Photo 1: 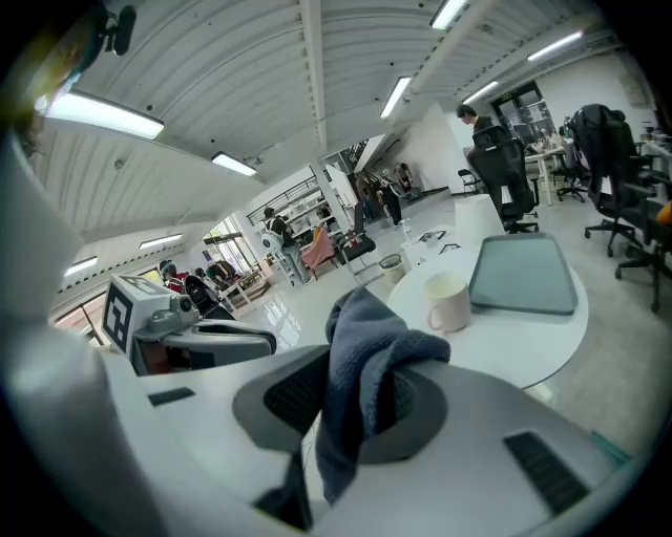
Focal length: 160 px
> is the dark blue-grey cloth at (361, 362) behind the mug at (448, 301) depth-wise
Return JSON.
{"result": false}
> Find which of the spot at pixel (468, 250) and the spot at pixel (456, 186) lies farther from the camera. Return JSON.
{"result": "spot at pixel (456, 186)"}
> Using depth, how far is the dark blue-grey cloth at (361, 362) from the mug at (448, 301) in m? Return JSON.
{"result_m": 0.2}
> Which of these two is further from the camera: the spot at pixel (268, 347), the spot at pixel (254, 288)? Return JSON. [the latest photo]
{"result": "spot at pixel (254, 288)"}
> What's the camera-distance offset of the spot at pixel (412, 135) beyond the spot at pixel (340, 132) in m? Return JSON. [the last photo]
{"result_m": 0.8}
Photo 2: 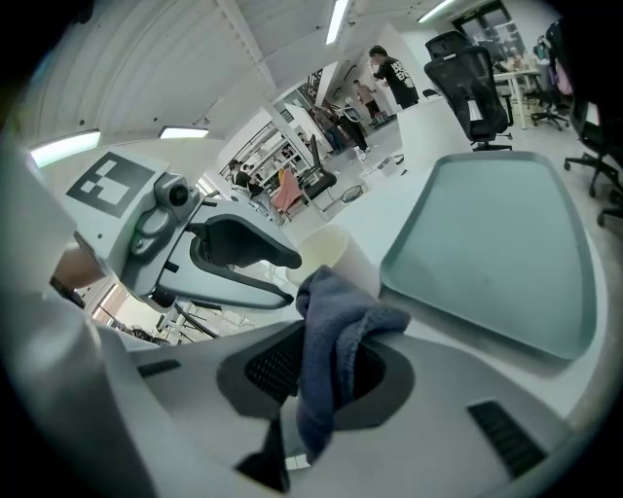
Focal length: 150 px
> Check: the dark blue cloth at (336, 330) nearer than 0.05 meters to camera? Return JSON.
{"result": false}
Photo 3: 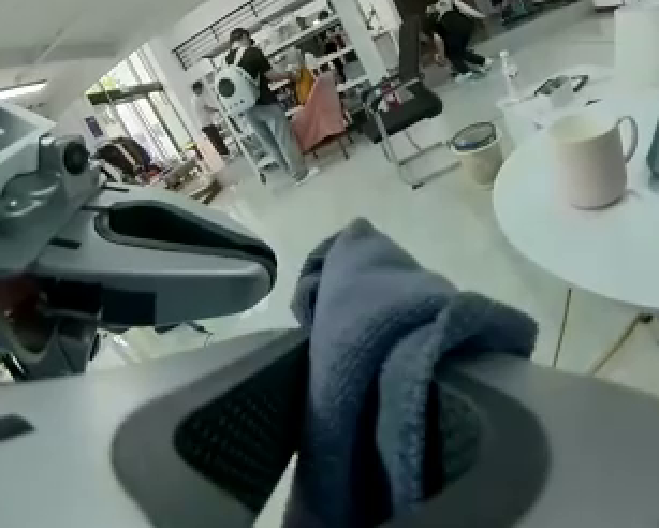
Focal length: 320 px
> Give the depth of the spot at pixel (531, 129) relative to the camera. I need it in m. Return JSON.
{"result_m": 1.1}
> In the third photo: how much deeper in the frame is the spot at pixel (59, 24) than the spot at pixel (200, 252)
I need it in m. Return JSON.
{"result_m": 2.0}
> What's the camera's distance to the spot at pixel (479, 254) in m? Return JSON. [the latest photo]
{"result_m": 1.3}
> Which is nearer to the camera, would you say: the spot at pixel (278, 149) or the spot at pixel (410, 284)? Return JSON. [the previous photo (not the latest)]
{"result": "spot at pixel (410, 284)"}
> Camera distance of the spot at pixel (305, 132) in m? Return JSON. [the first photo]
{"result_m": 2.5}
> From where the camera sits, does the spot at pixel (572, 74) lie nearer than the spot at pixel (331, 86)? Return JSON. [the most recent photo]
{"result": true}
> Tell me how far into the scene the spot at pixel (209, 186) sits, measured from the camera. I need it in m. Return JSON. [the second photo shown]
{"result_m": 3.8}
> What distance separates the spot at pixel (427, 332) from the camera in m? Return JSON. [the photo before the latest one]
{"result_m": 0.1}
